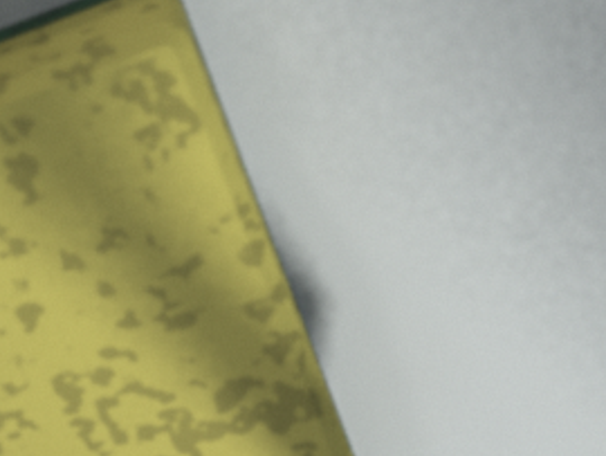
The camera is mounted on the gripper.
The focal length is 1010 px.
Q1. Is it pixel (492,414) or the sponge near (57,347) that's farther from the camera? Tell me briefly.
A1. Farther: pixel (492,414)

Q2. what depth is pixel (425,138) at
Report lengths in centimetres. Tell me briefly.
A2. Looks like 14.8 cm.

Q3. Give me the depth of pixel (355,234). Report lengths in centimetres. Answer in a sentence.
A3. I'd say 15.3 cm.

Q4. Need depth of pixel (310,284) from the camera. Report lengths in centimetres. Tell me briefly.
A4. About 15.6 cm.

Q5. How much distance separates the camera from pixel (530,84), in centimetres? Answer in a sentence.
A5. The depth is 14.6 cm.

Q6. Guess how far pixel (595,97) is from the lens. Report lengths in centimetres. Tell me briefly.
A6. Looks like 14.9 cm.

